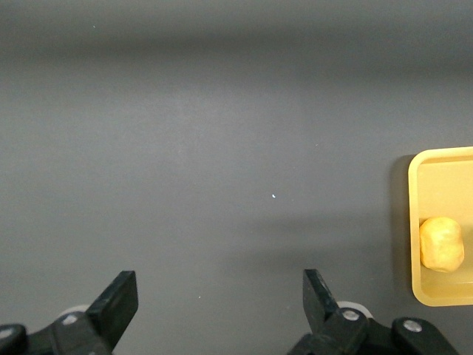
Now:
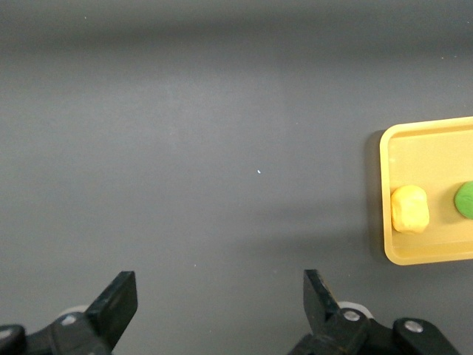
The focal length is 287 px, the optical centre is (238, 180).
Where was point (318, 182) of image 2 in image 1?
[339, 209]
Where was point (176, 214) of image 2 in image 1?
[181, 240]
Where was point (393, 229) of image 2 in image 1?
[422, 265]
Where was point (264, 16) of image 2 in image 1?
[285, 30]
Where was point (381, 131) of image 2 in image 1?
[410, 156]
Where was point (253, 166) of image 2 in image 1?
[267, 189]
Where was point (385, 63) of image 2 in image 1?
[414, 84]
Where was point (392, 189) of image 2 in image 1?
[421, 220]
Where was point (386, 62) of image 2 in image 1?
[416, 82]
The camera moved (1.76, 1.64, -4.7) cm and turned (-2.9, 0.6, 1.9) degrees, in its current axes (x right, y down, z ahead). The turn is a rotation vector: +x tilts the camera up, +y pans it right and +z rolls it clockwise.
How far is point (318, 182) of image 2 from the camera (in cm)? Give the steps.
Same point in image 1: (339, 209)
Lens distortion: small
Without the rotation = (339, 209) rotated by (2.9, -0.6, -1.9) degrees = (336, 191)
Shift in x = 336 − 318 = 18 px
Pixels from centre = 336 − 238 = 98 px
Depth = (focal length × move right − pixels from centre × move ahead) / shift = (287 × 1.76 − 98 × (-4.7)) / 18 = (505.12 − (-460.6)) / 18 = 965.72 / 18 = 53.7 cm
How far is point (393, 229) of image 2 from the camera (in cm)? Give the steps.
Same point in image 1: (422, 265)
Lens distortion: small
Without the rotation = (422, 265) rotated by (2.9, -0.6, -1.9) degrees = (418, 243)
Shift in x = 418 − 393 = 25 px
Pixels from centre = 418 − 238 = 180 px
Depth = (focal length × move right − pixels from centre × move ahead) / shift = (287 × 1.76 − 180 × (-4.7)) / 25 = (505.12 − (-846)) / 25 = 1351.12 / 25 = 54.0 cm
